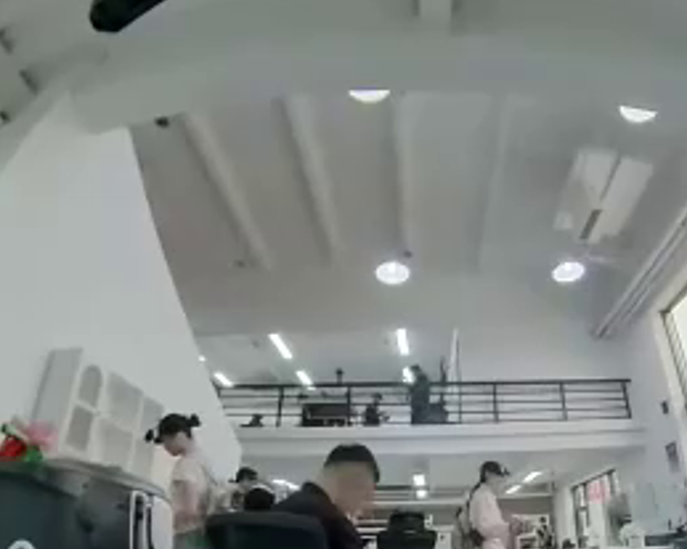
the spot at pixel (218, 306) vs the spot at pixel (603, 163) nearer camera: the spot at pixel (603, 163)
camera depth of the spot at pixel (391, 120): 5.8 metres
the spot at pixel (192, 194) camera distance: 6.8 metres
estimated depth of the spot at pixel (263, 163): 6.5 metres
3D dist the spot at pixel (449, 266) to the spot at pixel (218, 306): 4.5 metres
